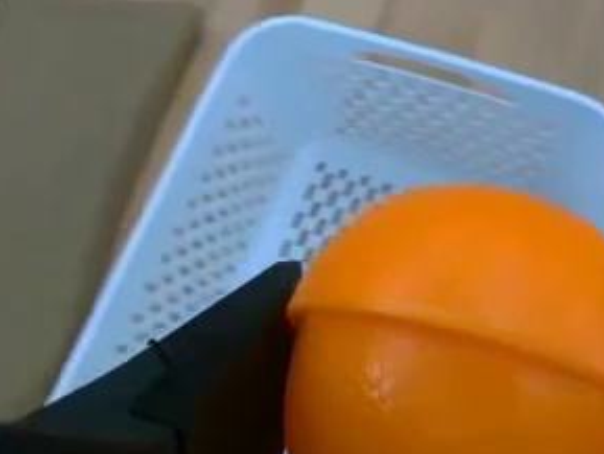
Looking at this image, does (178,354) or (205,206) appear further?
(205,206)

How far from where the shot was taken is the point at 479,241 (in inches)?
3.16

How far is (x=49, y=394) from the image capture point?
0.996 ft

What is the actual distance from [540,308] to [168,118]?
0.29 meters

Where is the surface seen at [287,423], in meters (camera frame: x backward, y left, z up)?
(-0.088, 0.001, -0.025)

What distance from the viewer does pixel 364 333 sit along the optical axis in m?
0.08

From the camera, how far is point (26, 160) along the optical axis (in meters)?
0.35

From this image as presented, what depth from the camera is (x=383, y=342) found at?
0.08 meters

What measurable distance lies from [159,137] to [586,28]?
221 mm

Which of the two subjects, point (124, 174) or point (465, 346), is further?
point (124, 174)

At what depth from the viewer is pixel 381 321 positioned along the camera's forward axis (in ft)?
0.26

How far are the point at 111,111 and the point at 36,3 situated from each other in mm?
89

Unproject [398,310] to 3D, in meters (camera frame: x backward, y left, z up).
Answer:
(-0.076, -0.011, -0.009)

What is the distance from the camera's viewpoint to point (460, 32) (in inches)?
12.95

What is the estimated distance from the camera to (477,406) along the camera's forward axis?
7.3 cm

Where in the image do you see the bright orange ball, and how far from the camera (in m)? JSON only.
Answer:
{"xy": [481, 362], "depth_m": 0.073}

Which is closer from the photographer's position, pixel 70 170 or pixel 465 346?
pixel 465 346

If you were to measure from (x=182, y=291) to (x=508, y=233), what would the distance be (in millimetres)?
209
